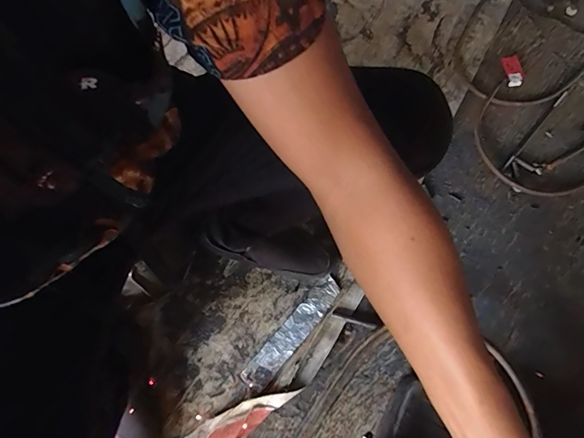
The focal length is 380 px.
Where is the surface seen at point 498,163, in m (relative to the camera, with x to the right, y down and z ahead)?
(0.443, -0.119, 0.821)

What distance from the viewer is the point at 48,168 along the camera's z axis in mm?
248

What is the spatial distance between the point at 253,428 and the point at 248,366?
0.324 ft

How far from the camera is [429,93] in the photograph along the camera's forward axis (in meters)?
0.40

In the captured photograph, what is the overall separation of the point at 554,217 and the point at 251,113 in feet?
2.53

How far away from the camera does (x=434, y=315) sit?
0.26 m

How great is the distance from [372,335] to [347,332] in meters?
0.08

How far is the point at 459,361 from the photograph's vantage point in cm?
25.9

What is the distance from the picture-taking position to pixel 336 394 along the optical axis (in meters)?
0.65

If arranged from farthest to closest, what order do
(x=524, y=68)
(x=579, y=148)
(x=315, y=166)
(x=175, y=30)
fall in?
(x=524, y=68) > (x=579, y=148) > (x=315, y=166) > (x=175, y=30)

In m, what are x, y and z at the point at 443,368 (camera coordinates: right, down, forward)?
(0.105, 0.104, 0.266)

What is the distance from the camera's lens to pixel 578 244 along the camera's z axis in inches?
29.91

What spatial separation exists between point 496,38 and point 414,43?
8.49 inches

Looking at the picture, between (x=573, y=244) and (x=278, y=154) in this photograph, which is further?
(x=573, y=244)

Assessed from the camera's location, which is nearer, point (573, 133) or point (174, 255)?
point (174, 255)

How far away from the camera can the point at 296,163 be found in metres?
0.28

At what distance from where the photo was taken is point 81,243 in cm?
32.2

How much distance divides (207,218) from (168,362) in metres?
0.27

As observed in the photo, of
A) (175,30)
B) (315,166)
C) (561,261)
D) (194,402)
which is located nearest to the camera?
(175,30)

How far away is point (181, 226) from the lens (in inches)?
29.10

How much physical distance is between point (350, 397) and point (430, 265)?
498mm

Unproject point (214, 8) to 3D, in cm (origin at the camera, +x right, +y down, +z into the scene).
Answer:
(-4.1, -11.3, 20.5)

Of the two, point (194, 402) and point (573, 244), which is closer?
point (194, 402)
